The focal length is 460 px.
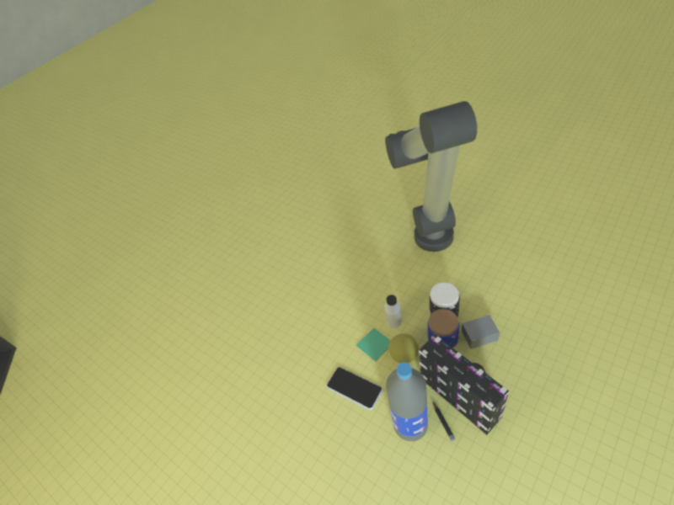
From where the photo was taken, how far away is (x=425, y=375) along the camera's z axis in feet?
3.933

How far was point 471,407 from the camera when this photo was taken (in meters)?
1.088

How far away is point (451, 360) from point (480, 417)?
149mm

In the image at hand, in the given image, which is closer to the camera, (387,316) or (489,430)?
(489,430)

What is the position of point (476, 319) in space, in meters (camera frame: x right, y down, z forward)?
(0.391, 0.188, 1.282)

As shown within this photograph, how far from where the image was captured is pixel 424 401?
3.269 ft

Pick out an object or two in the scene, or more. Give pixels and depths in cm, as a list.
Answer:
- phone (355, 388): 124.8 cm
- jar (444, 326): 122.4 cm
- bottle (408, 402): 96.5 cm
- tile (374, 344): 132.8 cm

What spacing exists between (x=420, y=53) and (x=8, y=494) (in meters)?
2.445

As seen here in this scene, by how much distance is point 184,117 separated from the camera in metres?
2.363

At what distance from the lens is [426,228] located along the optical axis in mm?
1444

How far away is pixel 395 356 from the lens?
124.1 centimetres

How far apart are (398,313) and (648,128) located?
1272 mm

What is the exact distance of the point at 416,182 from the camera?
175.5 cm

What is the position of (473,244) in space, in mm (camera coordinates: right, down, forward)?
(454, -27, 1513)

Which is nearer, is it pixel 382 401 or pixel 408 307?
pixel 382 401

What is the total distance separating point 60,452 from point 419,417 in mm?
1008

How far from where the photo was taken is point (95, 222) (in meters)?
1.919

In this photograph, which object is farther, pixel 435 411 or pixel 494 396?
pixel 435 411
